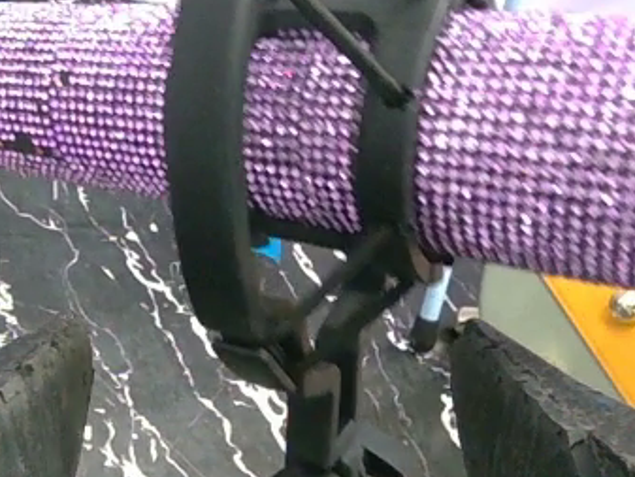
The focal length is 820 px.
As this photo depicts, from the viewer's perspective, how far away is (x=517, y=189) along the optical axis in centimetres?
11.5

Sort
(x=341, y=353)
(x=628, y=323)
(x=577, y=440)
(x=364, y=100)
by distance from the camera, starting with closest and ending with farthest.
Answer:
(x=577, y=440), (x=364, y=100), (x=341, y=353), (x=628, y=323)

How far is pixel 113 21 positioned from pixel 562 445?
0.109 meters

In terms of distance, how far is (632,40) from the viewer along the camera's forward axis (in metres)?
0.114

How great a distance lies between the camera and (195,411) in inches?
16.77

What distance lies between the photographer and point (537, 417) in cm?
9.9

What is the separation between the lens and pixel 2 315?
1.287ft

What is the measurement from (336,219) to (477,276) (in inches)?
24.40

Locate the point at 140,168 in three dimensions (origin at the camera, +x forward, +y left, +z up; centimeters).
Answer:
(14.7, 3.2, 1.3)

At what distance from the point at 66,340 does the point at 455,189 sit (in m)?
0.066

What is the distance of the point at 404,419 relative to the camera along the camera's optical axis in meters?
0.531

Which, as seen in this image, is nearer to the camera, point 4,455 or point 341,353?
point 4,455

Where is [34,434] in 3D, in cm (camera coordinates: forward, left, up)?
(11.3, 4.0, -2.8)

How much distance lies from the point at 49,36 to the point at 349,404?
0.302 feet

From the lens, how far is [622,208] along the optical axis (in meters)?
0.110

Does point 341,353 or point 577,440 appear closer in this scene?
point 577,440

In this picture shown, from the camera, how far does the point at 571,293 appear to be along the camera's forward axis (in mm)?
556

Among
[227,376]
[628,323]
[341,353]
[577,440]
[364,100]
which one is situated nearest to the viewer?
[577,440]

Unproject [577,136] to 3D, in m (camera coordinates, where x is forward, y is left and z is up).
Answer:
(0.111, -0.035, 0.014)

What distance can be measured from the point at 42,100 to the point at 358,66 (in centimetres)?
6.7

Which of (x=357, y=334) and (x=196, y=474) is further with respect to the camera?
(x=196, y=474)

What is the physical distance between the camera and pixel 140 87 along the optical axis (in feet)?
0.467

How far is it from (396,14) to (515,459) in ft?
0.219
